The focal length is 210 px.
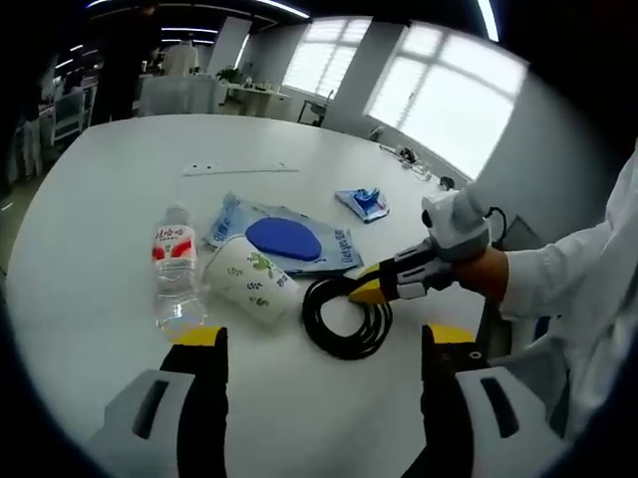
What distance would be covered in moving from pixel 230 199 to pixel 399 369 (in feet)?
1.084

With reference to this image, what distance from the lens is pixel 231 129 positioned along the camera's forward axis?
2.044 ft

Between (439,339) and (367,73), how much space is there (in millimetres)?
3304

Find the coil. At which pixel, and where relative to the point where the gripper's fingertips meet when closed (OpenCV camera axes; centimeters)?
[348, 317], offset (3.2, 4.9, 12.4)

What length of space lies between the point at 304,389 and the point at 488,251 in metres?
0.244

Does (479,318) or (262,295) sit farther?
(479,318)

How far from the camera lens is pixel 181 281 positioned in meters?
0.146

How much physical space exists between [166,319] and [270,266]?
11.4 cm

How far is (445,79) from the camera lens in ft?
5.380

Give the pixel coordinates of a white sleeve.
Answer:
(579, 269)

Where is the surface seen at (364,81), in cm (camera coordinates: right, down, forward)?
(56.0, -223.3, 236.3)

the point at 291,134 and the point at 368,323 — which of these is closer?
the point at 368,323

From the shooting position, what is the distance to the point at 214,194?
1.076 ft

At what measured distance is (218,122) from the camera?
64.8 cm

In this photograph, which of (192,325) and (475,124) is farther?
(475,124)

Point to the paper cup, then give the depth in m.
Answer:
(250,279), 0.173 m

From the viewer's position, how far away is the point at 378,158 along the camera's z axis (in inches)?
41.71

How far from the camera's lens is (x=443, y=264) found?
0.201 metres

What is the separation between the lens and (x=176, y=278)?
0.145 meters

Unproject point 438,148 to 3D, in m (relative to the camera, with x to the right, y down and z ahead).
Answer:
(1.292, -1.012, 2.003)
